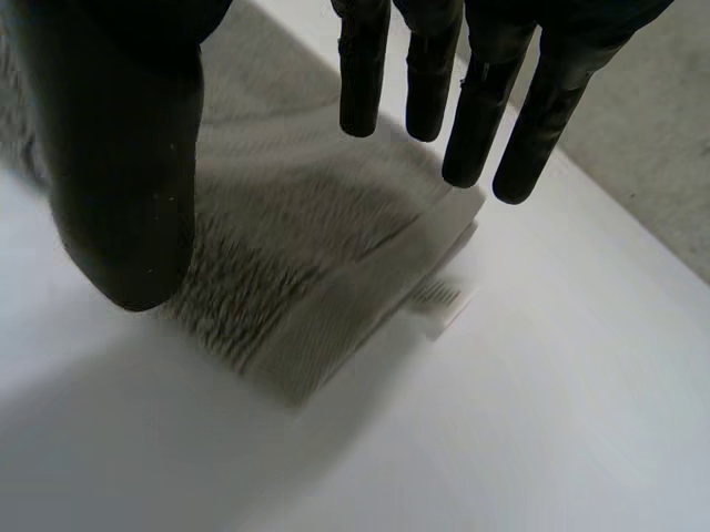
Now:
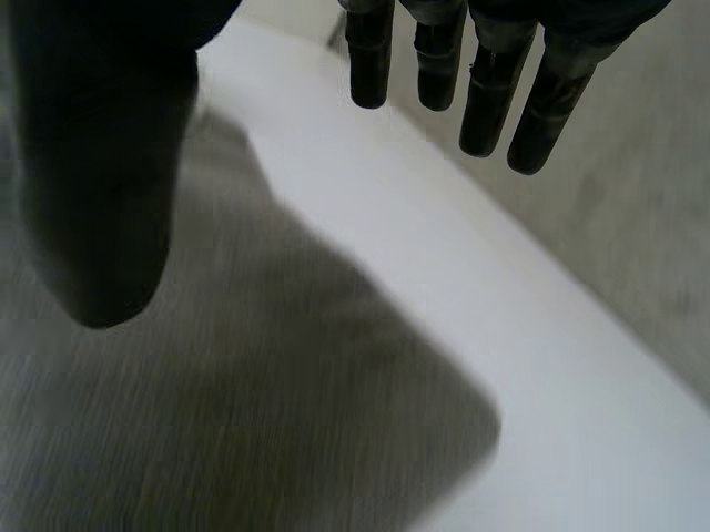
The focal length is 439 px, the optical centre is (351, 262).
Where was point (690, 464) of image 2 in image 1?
[544, 184]
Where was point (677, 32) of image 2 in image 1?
out of view
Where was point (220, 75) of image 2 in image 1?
out of view
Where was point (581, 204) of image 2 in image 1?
out of view
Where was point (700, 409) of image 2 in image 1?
[567, 162]
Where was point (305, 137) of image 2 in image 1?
out of view
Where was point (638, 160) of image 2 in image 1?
out of view
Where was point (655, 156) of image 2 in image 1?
out of view
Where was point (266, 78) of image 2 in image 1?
out of view
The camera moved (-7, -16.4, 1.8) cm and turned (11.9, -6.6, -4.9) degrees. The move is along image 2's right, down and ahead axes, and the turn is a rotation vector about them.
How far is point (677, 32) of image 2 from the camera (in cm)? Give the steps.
Same point in image 1: out of view, so can't triangulate
Depth: about 52.6 cm
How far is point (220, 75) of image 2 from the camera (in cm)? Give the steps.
Same point in image 1: out of view, so can't triangulate
Depth: about 52.1 cm
